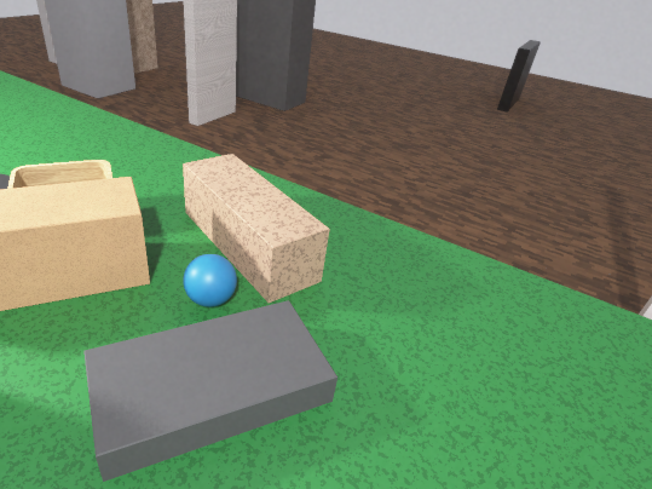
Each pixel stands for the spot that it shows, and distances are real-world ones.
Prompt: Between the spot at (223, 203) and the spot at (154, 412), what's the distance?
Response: Around 19.3 centimeters

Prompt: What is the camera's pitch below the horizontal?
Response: Around 35 deg

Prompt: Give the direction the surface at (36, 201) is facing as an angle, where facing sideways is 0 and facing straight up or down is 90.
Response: Around 90 deg

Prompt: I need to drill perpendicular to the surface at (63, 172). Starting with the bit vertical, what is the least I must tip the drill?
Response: Around 90 deg

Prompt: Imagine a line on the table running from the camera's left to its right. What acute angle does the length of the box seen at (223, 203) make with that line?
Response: Around 51 deg

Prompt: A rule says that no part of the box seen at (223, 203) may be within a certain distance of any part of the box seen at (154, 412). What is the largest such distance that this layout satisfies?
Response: Around 2.7 centimeters

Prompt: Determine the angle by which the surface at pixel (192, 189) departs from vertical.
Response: Around 0 deg

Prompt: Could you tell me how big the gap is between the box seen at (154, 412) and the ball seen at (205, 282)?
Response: Around 2.6 centimeters

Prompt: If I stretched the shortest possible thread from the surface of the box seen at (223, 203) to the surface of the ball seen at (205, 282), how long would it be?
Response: Around 1.8 centimeters

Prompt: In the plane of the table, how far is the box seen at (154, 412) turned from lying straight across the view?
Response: Around 28 deg

